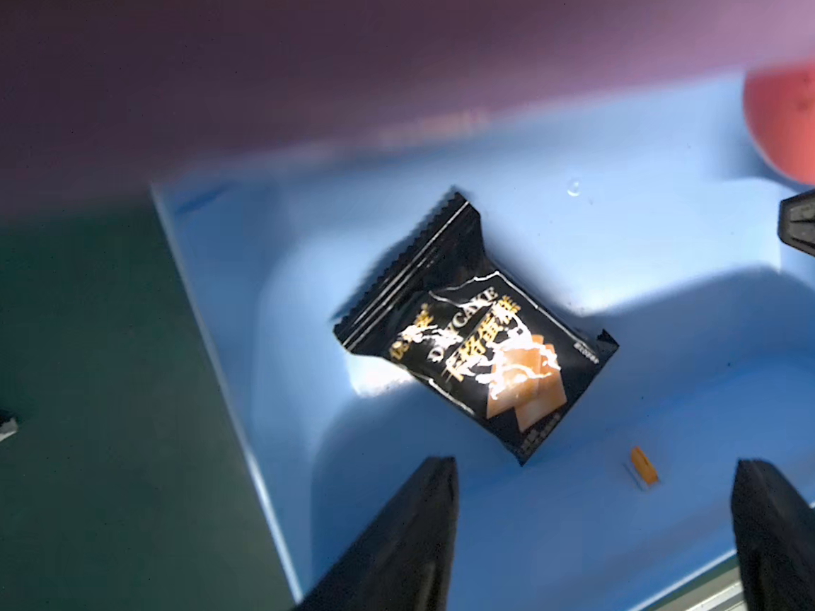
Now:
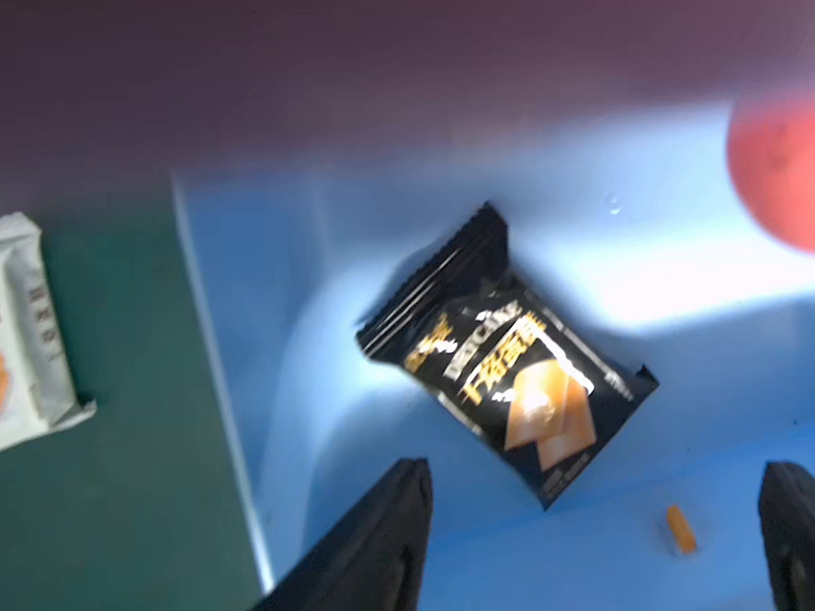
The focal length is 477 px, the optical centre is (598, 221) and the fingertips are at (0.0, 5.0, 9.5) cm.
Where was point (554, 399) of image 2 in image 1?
[529, 369]
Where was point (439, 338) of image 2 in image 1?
[421, 326]
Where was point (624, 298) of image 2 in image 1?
[588, 275]
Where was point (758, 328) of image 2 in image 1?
[702, 297]
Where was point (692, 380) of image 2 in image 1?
[648, 341]
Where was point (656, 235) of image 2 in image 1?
[614, 207]
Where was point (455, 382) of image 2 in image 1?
[439, 365]
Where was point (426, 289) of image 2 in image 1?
[404, 280]
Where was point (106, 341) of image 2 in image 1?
[22, 356]
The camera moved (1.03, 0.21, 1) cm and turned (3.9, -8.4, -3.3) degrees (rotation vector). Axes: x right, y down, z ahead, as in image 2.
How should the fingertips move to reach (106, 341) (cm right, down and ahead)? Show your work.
In image 1: (22, 356)
Lens distortion: small
Corrected for the turn = (22, 356) rotated by (-3.9, 8.4, 3.3) degrees = (155, 342)
Disparity in x = 155 − 106 = 49 px
Pixels from centre = 155 − 598 = -443 px
Depth = (focal length × move right − pixels from centre × move ahead) ÷ disparity = (477 × 1.03 − (-443) × 1) ÷ 49 = (491.31 − (-443)) ÷ 49 = 934.31 ÷ 49 = 19.1 cm
Right of the camera ≈ -19.8 cm
Down from the camera ≈ 4.6 cm
Offset = (right, down, depth) − fingertips = (-19.8, 4.6, 19.1) − (0.0, 5.0, 9.5) = (-19.8, -0.4, 9.6) cm
Between the fingers? no
